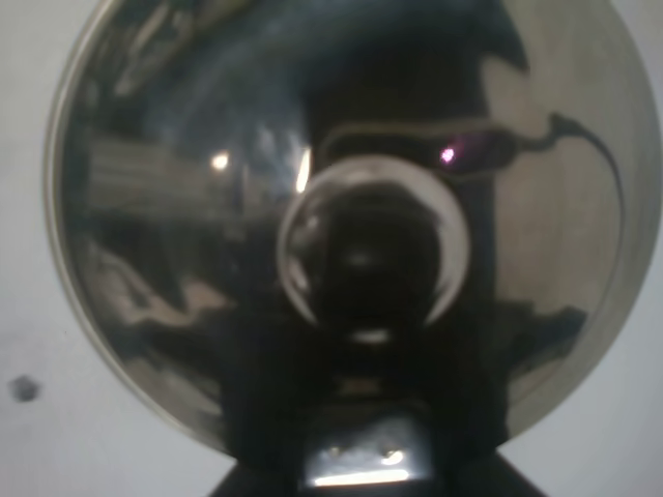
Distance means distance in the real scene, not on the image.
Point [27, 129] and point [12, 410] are 94 mm apart.
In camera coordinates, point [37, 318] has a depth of 207 mm.
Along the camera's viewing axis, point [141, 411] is 237 mm out.
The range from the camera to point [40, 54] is 183 mm.
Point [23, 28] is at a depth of 179 mm.
